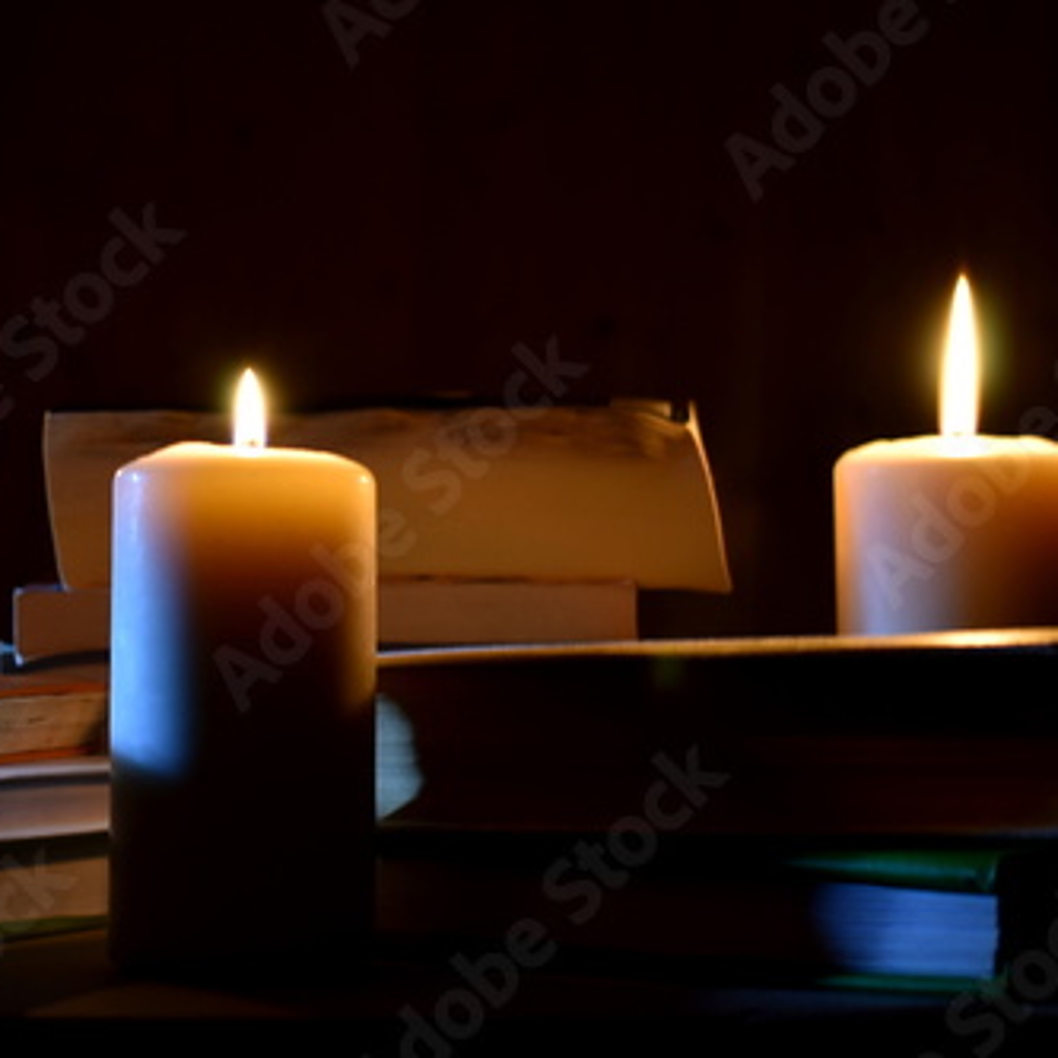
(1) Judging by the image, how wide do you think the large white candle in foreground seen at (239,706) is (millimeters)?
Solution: Around 56 mm across.
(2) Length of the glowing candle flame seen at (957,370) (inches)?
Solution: close to 1.8 in
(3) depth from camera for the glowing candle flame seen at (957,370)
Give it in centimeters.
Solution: It's 67.8 cm away.
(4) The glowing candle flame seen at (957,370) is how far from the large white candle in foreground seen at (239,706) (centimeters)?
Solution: It's about 25.9 cm.
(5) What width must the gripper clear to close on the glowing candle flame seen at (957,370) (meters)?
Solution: Something like 0.010 m.
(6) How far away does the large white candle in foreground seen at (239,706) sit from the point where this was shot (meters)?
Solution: Roughly 0.521 m.
